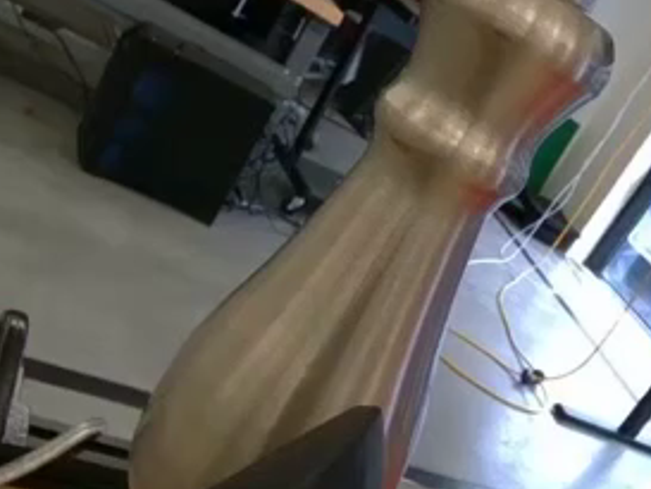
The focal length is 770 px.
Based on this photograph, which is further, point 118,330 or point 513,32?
point 118,330

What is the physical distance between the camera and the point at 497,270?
3988 mm

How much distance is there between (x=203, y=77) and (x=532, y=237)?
2.955 m

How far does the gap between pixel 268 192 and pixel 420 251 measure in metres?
3.083

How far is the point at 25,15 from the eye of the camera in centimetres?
289.2

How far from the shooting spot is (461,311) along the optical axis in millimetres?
3258

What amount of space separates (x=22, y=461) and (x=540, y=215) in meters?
4.960

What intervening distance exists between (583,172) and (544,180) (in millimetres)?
257

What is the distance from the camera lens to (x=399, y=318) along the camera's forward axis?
16.3cm

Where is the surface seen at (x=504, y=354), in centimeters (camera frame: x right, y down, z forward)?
(73.0, 44.8, 308.4)

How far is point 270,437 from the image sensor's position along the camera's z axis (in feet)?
0.550

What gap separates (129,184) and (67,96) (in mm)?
622

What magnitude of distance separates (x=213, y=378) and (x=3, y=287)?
1904 millimetres

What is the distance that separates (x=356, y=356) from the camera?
165mm

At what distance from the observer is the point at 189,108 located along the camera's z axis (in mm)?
2627

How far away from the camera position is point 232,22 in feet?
9.198

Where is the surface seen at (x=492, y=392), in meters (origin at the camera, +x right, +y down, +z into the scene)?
(0.602, 0.535, 2.724)

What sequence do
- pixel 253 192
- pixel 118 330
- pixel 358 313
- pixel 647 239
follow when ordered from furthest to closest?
pixel 647 239 > pixel 253 192 > pixel 118 330 > pixel 358 313

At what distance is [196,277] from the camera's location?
242.2cm

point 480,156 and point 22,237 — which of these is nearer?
point 480,156

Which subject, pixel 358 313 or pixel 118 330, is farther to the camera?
pixel 118 330

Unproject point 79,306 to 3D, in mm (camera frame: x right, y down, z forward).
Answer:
(-567, 154, 2012)

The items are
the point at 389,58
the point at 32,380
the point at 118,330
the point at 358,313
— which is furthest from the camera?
the point at 389,58
